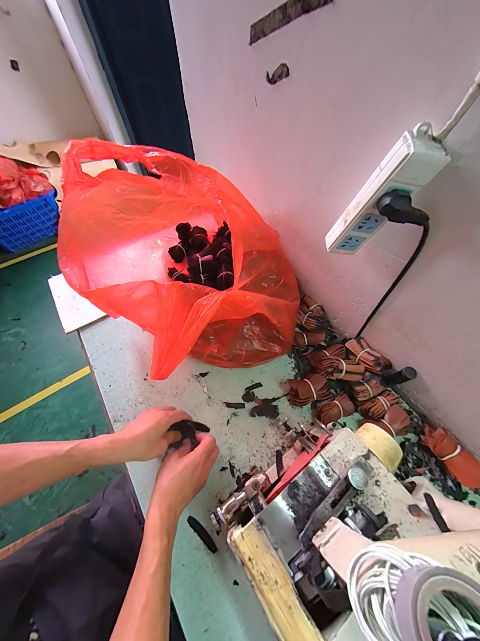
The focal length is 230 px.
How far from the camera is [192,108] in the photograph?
643 mm

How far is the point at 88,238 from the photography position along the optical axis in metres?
0.513

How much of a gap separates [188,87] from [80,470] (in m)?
0.846

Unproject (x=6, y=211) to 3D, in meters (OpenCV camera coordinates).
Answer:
(-1.504, -0.703, 1.489)

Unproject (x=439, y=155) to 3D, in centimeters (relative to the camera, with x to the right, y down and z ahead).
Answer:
(21.0, -17.3, 24.3)

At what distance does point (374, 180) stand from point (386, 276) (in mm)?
174

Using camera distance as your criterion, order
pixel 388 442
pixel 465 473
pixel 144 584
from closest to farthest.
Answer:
pixel 144 584, pixel 388 442, pixel 465 473

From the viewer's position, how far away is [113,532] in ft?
1.196

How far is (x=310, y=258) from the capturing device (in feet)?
1.758

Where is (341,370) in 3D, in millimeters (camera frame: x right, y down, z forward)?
(206, 101, 471)

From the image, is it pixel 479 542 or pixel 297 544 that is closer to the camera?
pixel 479 542

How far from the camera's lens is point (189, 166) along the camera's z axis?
0.486 m

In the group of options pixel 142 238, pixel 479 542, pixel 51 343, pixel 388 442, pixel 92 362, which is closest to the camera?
pixel 479 542

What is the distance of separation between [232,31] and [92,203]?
0.457 meters

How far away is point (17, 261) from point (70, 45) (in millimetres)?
1273

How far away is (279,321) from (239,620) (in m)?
0.457

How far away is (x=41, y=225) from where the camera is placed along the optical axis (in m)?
1.688

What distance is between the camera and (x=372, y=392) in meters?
0.480

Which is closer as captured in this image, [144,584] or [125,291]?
[144,584]

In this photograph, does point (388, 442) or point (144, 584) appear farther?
point (388, 442)

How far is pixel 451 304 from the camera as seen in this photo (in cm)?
33.8

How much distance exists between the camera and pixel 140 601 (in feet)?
0.838

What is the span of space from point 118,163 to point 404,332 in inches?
25.69
